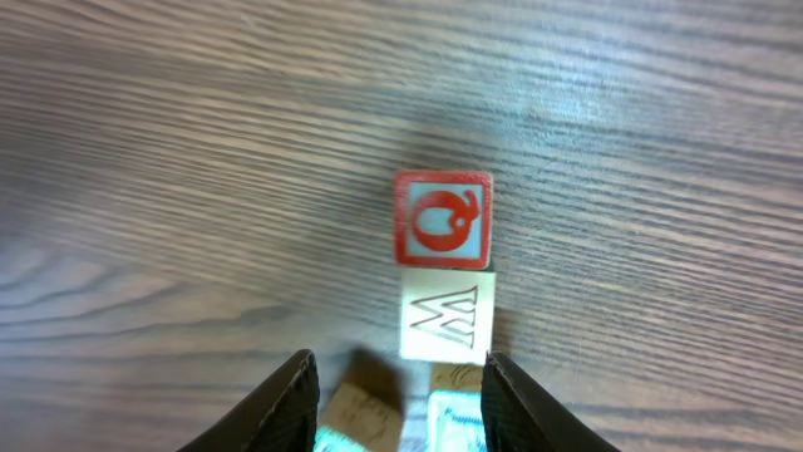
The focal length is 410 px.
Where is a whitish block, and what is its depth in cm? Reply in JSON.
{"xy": [447, 295], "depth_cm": 12.8}
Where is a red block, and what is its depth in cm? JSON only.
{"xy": [442, 206], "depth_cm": 12.4}
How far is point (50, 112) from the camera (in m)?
0.174
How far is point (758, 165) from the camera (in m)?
0.137
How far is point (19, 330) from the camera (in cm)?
19.1
